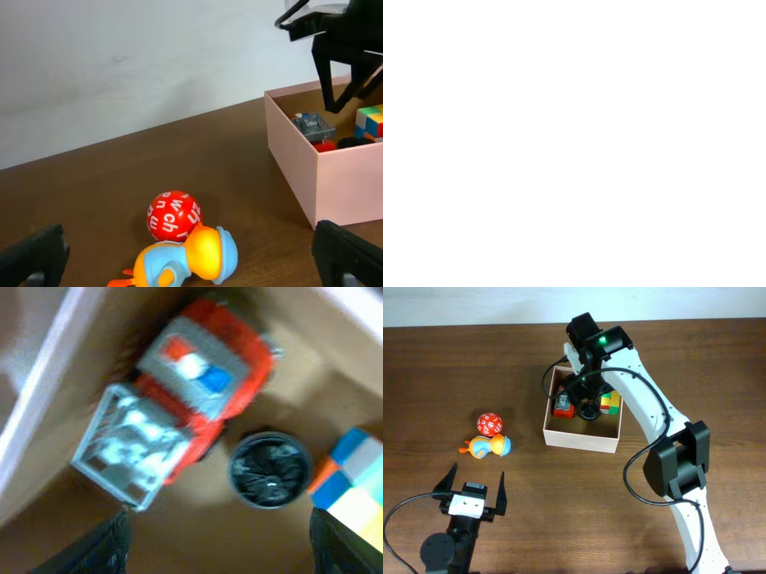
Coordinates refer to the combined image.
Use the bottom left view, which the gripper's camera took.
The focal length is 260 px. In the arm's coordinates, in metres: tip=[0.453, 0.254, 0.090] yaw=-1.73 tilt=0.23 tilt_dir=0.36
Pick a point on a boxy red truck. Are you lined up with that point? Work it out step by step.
Boxy red truck: pixel (183, 406)
Spot straight below the gripper: (229, 446)
Gap right in the picture: about -0.016 m
Gap up in the picture: about 0.039 m
Picture right, in the arm's axes = (cos(yaw), sin(yaw)) = (cos(-1.73), sin(-1.73)) = (-0.159, -0.987)
Picture up, in the arm's axes = (-sin(yaw), cos(yaw)) = (0.987, -0.159)
Move = gap right * picture right + gap up * picture up = -0.016 * (-0.159, -0.987) + 0.039 * (0.987, -0.159) = (0.041, 0.010) m
Target = tip + move = (0.453, 0.254) + (0.041, 0.010) = (0.494, 0.264) m
Length of the move = sqrt(0.041^2 + 0.010^2) = 0.042 m
Lined up (within 0.02 m)? 0.042 >= 0.02, so no
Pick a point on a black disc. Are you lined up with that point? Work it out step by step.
Black disc: pixel (268, 470)
Spot straight below the gripper: (229, 446)
Gap right in the picture: about 0.028 m
Gap up in the picture: about -0.011 m
Picture right, in the arm's axes = (cos(yaw), sin(yaw)) = (cos(-1.73), sin(-1.73)) = (-0.159, -0.987)
Picture up, in the arm's axes = (-sin(yaw), cos(yaw)) = (0.987, -0.159)
Move = gap right * picture right + gap up * picture up = 0.028 * (-0.159, -0.987) + (-0.011) * (0.987, -0.159) = (-0.015, -0.026) m
Target = tip + move = (0.453, 0.254) + (-0.015, -0.026) = (0.438, 0.228) m
Length of the move = sqrt((-0.015)^2 + (-0.026)^2) = 0.030 m
Lined up (within 0.02 m)? 0.030 >= 0.02, so no
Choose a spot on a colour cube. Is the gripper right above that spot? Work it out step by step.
Colour cube: pixel (375, 495)
Spot straight below the gripper: (229, 446)
Gap right in the picture: about 0.079 m
Gap up in the picture: about -0.008 m
Picture right, in the arm's axes = (cos(yaw), sin(yaw)) = (cos(-1.73), sin(-1.73)) = (-0.159, -0.987)
Picture up, in the arm's axes = (-sin(yaw), cos(yaw)) = (0.987, -0.159)
Move = gap right * picture right + gap up * picture up = 0.079 * (-0.159, -0.987) + (-0.008) * (0.987, -0.159) = (-0.020, -0.077) m
Target = tip + move = (0.453, 0.254) + (-0.020, -0.077) = (0.433, 0.177) m
Length of the move = sqrt((-0.020)^2 + (-0.077)^2) = 0.080 m
Lined up (within 0.02 m)? 0.080 >= 0.02, so no
